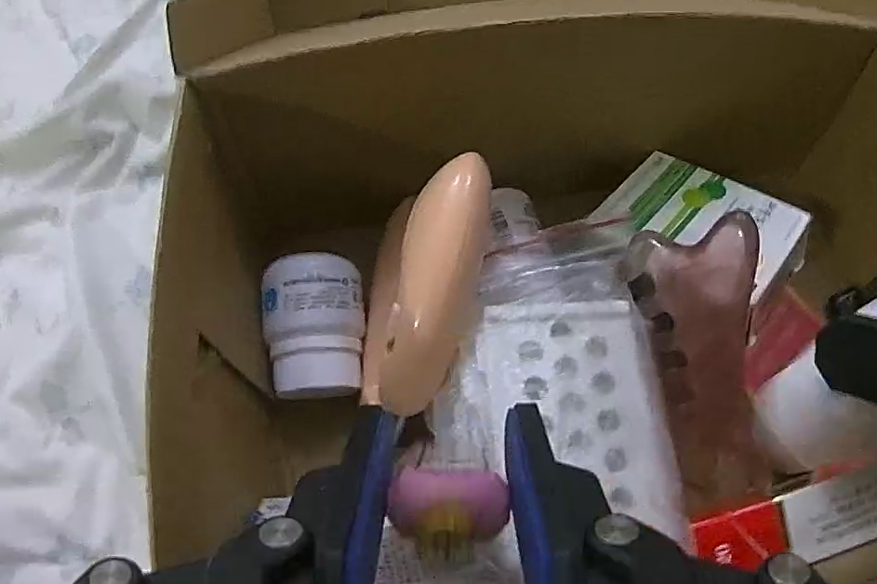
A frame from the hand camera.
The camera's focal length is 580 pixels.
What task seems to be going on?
The gripper seems to be picking up or placing an item at a box of assorted things.
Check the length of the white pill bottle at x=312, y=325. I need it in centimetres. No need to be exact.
5
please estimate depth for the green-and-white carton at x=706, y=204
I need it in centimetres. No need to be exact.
21
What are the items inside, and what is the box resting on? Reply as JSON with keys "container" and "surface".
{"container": "cardboard box", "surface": "white patterned fabric"}
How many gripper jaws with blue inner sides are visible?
There are two gripper jaws with blue inner sides.
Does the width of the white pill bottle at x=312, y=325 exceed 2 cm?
yes
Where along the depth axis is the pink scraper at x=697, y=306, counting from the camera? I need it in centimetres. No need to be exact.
18
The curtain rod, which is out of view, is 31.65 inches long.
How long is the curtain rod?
31.65 inches
